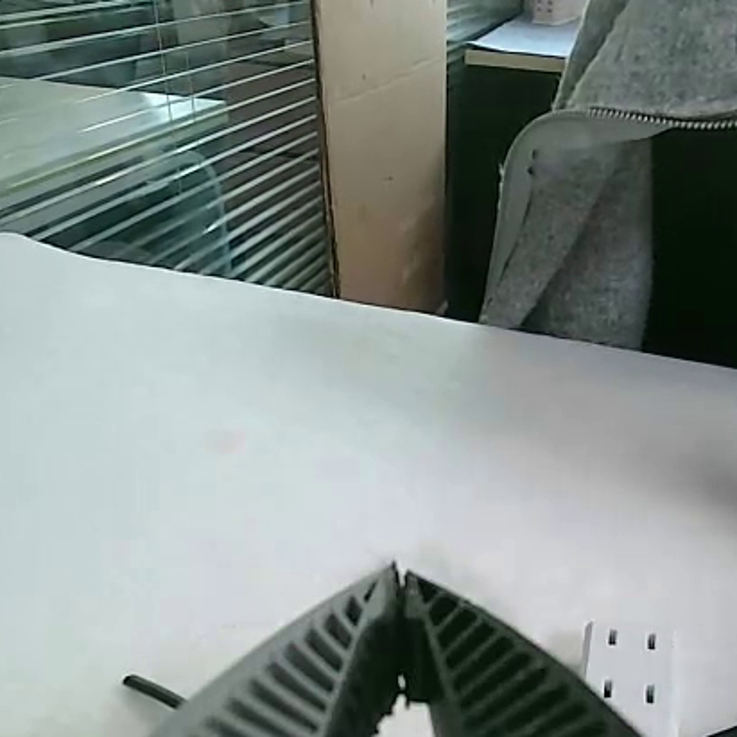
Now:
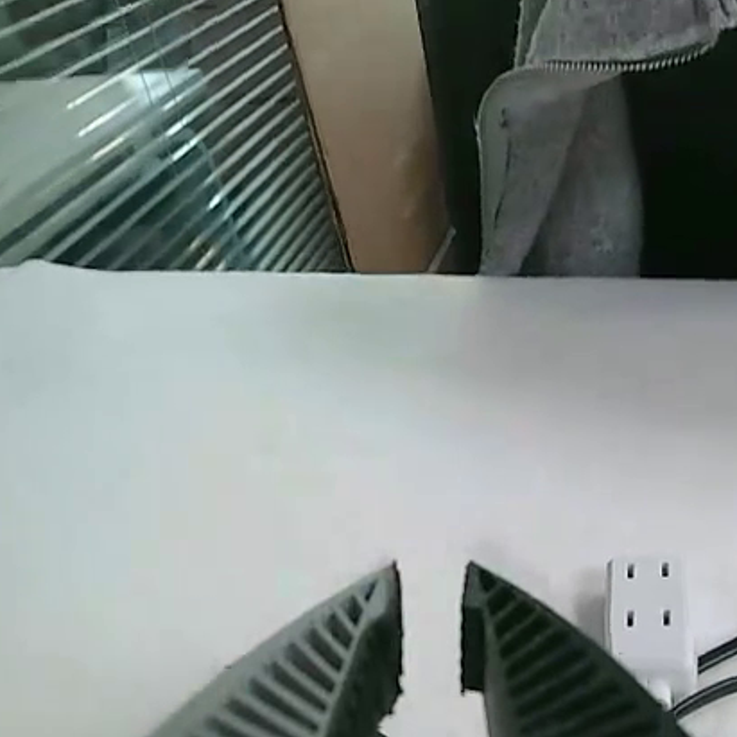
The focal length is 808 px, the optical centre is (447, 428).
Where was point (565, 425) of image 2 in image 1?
[552, 482]
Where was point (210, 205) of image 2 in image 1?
[208, 229]
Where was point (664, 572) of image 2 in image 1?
[650, 645]
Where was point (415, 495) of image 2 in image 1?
[381, 528]
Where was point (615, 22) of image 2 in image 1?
[666, 81]
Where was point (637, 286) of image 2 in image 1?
[641, 358]
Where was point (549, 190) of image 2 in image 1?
[564, 249]
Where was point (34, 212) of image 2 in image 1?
[25, 195]
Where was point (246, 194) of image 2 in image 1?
[246, 227]
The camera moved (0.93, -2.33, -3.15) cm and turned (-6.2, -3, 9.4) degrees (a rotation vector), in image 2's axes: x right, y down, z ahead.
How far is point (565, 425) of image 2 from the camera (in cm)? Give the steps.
Match in image 1: (552, 482)
Lens distortion: small
Without the rotation = (552, 482) rotated by (6.2, 3, -9.4) degrees = (595, 373)
Parallax in y = 373 - 425 = -52 px
Pixels from centre = 373 - 428 = -55 px
Depth = (focal length * move down - pixels from centre * move ahead) / parallax = (808 * (-2.33) - (-55) * (-3.15)) / (-52) = (-1882.64 - 173.25) / (-52) = -2055.89 / (-52) = 39.5 cm
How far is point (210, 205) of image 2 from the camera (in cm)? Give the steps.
Match in image 1: (208, 229)
Lens distortion: small
Without the rotation = (208, 229) rotated by (6.2, 3, -9.4) degrees = (210, 177)
Parallax in y = 177 - 205 = -28 px
Pixels from centre = 177 - 428 = -251 px
Depth = (focal length * move down - pixels from centre * move ahead) / parallax = (808 * (-2.33) - (-251) * (-3.15)) / (-28) = (-1882.64 - 790.65) / (-28) = -2673.29 / (-28) = 95.5 cm
